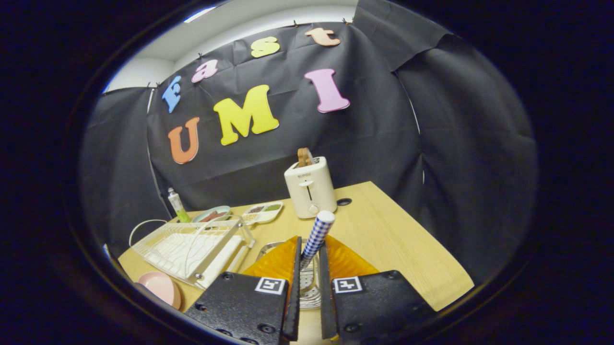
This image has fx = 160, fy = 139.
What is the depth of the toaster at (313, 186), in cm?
44.7
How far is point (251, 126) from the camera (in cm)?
71.7
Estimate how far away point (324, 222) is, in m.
0.099
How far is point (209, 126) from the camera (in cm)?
70.6
